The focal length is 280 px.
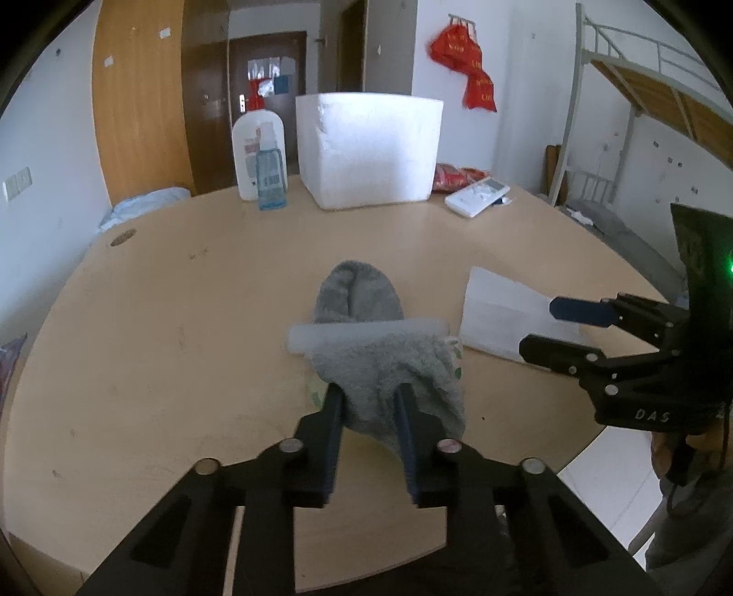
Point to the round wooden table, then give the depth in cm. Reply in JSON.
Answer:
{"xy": [183, 321], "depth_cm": 20.4}

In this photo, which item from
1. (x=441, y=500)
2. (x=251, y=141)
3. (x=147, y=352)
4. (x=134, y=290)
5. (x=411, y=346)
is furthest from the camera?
(x=251, y=141)

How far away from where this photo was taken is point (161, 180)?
113.3 cm

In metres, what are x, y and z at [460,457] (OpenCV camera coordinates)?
(0.026, 0.039, 0.070)

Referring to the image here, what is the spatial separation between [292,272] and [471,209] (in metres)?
0.260

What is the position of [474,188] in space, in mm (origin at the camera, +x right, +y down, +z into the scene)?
(170, -209, 393)

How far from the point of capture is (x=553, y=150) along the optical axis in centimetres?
168.7

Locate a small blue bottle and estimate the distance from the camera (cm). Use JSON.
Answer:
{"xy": [270, 171], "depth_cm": 33.1}

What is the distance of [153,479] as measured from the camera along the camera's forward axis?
0.110 m

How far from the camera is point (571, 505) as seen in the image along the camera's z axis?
0.149 ft

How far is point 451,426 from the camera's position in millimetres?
122

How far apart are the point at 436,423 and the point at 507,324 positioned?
0.489 ft

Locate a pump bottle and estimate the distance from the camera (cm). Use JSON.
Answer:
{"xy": [254, 146], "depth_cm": 33.0}

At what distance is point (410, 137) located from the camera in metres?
0.315

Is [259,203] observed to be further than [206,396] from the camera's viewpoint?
Yes

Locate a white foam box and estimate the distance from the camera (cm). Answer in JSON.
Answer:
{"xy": [367, 151], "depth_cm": 31.1}

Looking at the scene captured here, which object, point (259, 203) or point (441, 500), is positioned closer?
point (441, 500)

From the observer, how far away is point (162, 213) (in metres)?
0.389

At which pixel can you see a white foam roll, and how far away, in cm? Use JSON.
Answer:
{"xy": [367, 331], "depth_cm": 17.3}

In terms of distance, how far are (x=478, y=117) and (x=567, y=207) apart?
816mm

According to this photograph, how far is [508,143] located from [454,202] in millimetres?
1906

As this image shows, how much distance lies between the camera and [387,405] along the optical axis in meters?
0.113
